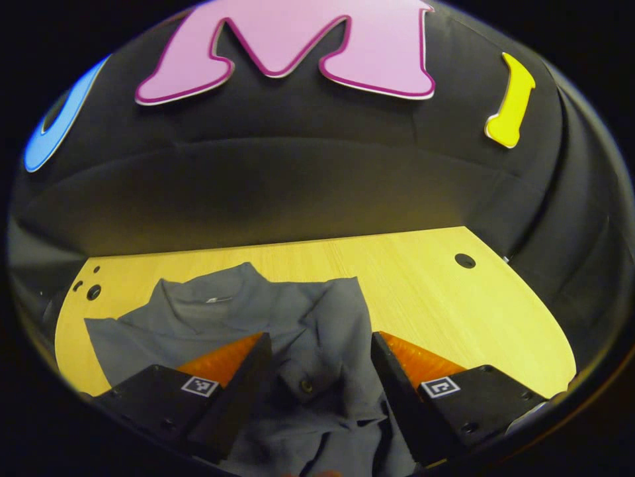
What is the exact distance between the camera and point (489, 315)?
0.824ft

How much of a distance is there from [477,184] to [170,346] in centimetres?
63.8

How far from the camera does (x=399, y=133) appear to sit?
0.23m

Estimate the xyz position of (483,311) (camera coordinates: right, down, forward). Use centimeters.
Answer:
(28.6, 14.1, 26.0)

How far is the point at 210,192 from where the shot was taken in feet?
0.87

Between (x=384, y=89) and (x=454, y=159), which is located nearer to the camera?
(x=384, y=89)

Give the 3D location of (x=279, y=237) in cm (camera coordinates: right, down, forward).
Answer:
(-7.0, -0.2, 38.4)

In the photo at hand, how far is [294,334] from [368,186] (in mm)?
260

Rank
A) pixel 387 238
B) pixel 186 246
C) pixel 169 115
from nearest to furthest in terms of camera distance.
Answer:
pixel 169 115
pixel 186 246
pixel 387 238

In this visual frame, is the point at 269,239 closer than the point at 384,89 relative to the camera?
No

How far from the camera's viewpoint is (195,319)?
0.25 metres

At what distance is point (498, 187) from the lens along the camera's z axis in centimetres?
36.2

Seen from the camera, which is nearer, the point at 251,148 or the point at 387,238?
the point at 251,148

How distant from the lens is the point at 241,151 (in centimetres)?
22.5

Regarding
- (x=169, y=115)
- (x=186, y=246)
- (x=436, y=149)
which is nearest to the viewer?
(x=169, y=115)

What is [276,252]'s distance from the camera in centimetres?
39.1

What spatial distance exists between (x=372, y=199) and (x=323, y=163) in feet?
0.39

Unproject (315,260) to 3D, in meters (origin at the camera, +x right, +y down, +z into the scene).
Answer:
(-0.003, 0.045, 0.376)

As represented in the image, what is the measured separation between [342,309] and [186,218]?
0.29 m

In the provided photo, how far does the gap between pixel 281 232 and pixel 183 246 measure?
20.5cm

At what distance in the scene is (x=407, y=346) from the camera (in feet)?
0.36

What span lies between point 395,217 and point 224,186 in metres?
0.31

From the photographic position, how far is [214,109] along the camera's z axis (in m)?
0.17
